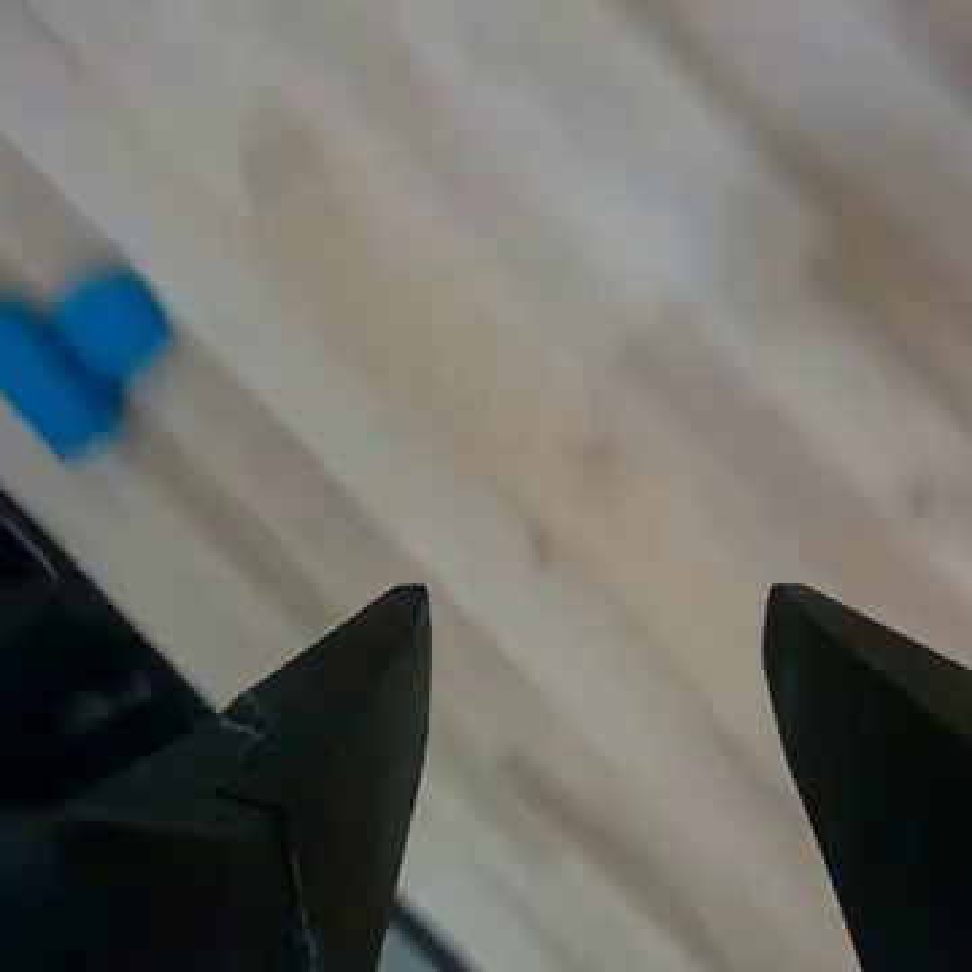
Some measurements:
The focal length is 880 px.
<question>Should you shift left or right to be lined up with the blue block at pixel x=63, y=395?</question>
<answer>The blue block at pixel x=63, y=395 lies to the gripper's left.</answer>
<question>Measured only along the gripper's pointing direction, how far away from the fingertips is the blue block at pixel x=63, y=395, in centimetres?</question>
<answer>The approach depth from the fingertips to the blue block at pixel x=63, y=395 is about 22.3 cm.</answer>
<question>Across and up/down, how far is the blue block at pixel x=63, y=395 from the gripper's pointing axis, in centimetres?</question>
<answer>Aligning the claw with the blue block at pixel x=63, y=395 in the gripper's frame takes 18.9 cm left and 2.9 cm down.</answer>
